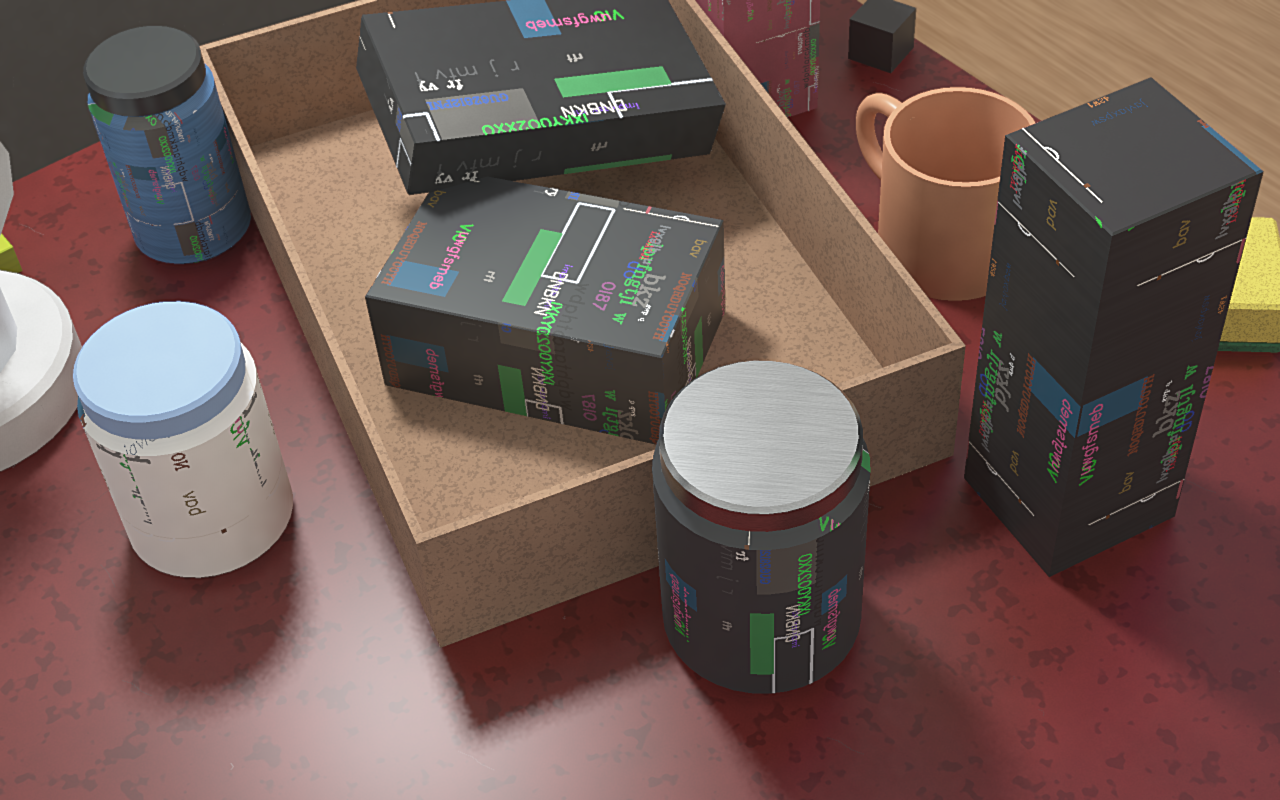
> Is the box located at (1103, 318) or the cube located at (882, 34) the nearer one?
The box.
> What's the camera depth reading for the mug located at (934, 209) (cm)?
Roughly 91.1 cm.
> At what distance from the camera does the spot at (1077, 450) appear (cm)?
Roughly 76.7 cm.
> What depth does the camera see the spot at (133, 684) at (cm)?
Roughly 81.7 cm.
